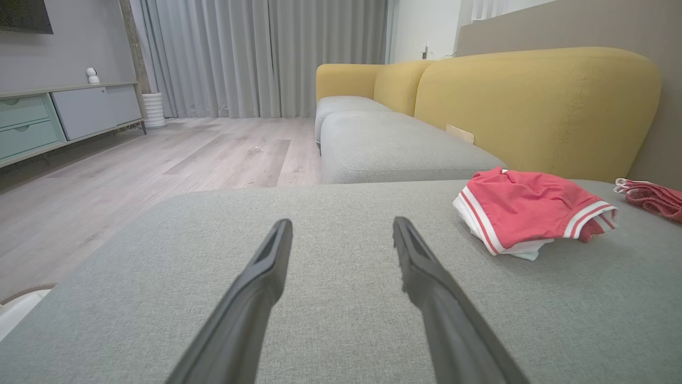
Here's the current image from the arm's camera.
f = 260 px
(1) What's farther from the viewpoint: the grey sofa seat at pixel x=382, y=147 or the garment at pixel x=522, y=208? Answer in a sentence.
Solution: My answer is the grey sofa seat.
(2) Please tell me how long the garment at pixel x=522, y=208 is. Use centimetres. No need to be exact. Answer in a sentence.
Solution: I'd put the garment at pixel x=522, y=208 at 22 centimeters.
